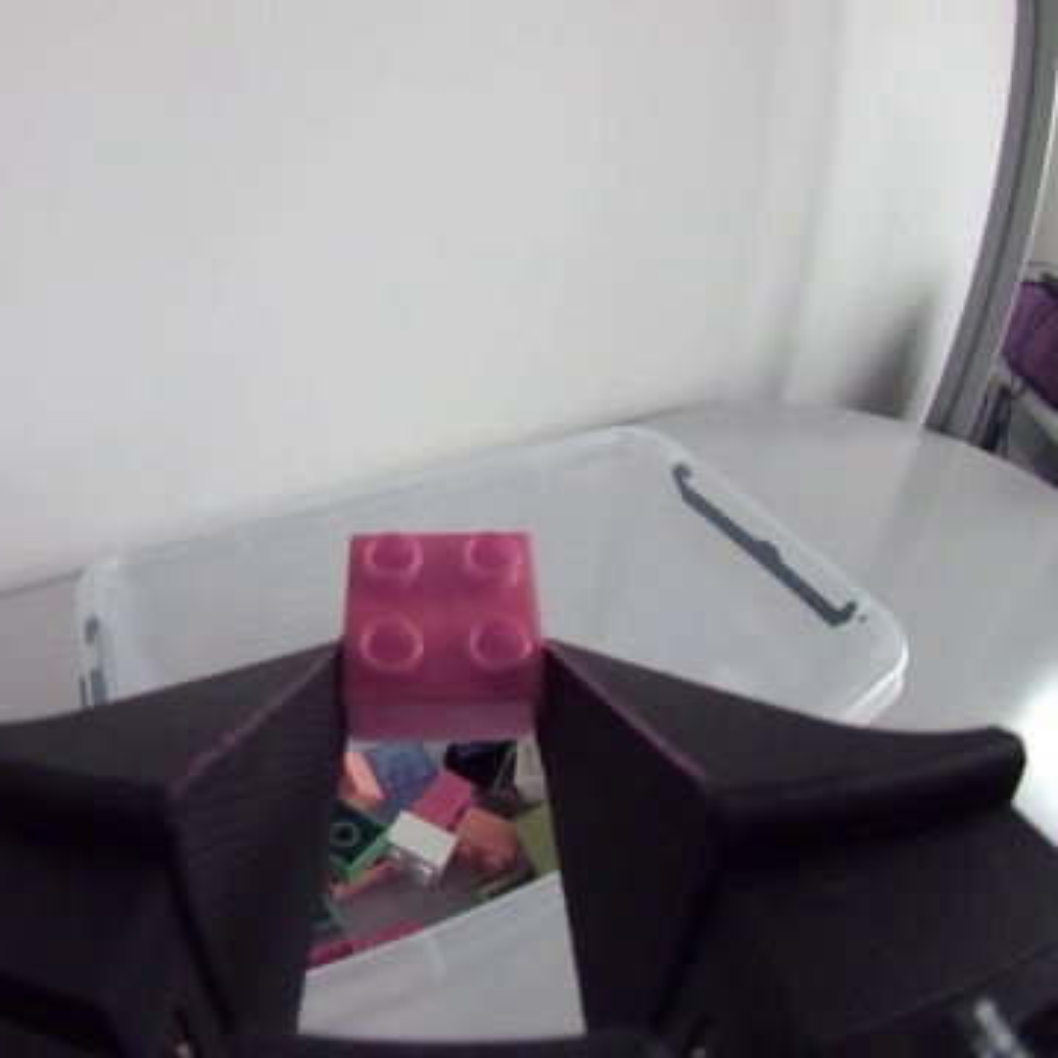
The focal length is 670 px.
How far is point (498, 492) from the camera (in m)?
0.30
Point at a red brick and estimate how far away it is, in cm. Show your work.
Position in the image: (445, 621)
Edges: (442, 533), (442, 742)
Apparent size = 742 − 533 = 209 px
Physical size ≈ 3.5 cm
Distance from the camera = focal length × physical size / apparent size = 670 × 3.5 / 209 = 11.2 cm
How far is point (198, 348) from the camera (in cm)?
45.7
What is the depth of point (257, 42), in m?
0.36
